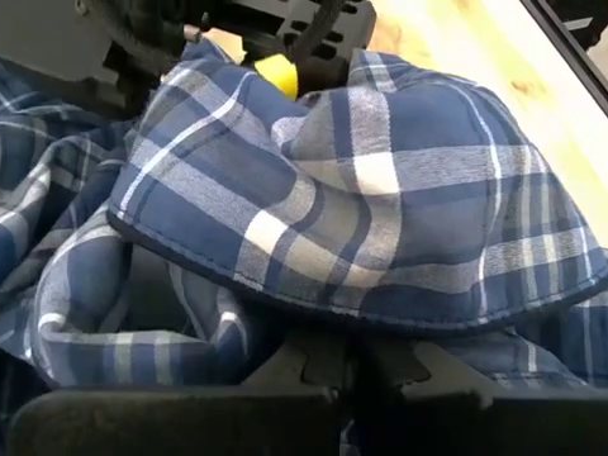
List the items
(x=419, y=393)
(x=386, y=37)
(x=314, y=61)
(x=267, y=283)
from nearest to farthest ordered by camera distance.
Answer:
(x=419, y=393), (x=267, y=283), (x=314, y=61), (x=386, y=37)

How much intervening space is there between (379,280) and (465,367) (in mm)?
23

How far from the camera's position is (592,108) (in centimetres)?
30.5

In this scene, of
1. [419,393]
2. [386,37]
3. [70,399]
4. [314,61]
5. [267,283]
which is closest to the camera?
[70,399]

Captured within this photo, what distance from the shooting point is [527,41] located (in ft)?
1.099

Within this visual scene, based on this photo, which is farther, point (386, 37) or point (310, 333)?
point (386, 37)

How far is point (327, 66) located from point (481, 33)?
233mm

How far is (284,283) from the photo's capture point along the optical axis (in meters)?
0.080

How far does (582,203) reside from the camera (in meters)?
0.266

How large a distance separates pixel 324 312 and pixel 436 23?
33.7 centimetres

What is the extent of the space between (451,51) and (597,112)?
0.386 ft

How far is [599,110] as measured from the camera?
0.996ft

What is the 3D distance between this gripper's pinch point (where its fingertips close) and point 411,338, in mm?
36

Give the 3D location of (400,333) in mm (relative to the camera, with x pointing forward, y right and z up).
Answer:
(75, 18, -20)

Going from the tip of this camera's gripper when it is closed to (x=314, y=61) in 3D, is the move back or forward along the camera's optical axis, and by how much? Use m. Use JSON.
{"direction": "forward", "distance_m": 0.065}

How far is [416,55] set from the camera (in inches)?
12.66

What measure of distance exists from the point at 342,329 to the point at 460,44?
12.80 inches

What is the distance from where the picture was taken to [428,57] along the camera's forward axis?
0.322 metres

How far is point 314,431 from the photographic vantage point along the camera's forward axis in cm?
3.4

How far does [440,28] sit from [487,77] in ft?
0.202

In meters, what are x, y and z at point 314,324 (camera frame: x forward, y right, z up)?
(0.078, 0.002, -0.018)

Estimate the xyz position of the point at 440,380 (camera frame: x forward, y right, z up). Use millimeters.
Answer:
(58, 20, -22)

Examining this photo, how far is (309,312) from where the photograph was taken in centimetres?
8.0

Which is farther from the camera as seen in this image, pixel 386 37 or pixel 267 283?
pixel 386 37

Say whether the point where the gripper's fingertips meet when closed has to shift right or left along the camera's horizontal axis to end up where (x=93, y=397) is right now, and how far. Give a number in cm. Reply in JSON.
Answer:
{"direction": "left", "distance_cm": 2.9}

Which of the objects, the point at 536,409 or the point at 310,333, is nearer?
the point at 536,409

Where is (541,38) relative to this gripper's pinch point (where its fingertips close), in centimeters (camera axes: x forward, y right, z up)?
(22.7, 18.6, 17.7)
